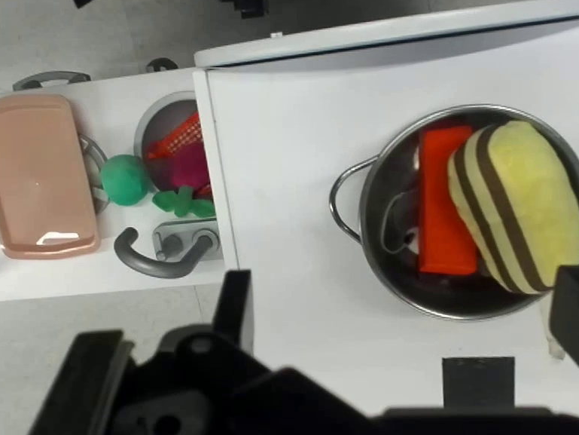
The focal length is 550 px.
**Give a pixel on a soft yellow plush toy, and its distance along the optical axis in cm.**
(525,203), 26.9 cm

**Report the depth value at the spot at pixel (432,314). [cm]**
about 32.2 cm

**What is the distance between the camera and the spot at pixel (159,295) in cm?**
about 138.5 cm

